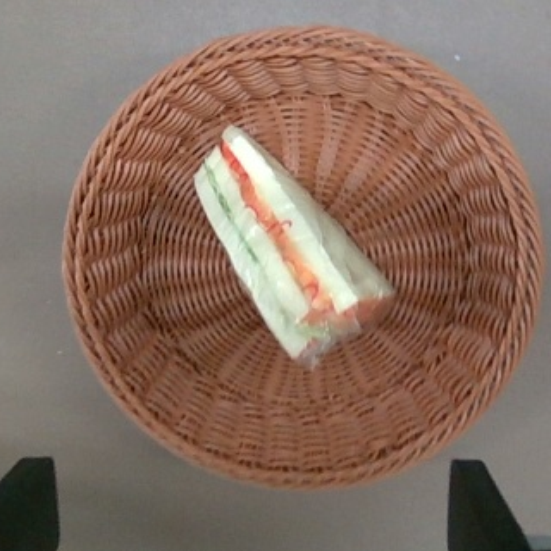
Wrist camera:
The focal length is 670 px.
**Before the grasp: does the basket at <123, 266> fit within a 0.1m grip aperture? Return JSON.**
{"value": false}

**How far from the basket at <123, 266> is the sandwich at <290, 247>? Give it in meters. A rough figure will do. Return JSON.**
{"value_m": 0.14}

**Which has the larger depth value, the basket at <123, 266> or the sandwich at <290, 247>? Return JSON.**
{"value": "basket"}

